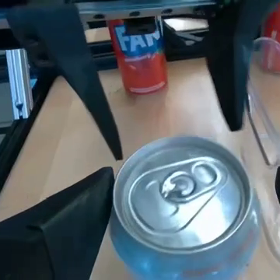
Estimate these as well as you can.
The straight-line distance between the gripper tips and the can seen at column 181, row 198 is 0.6 inches.
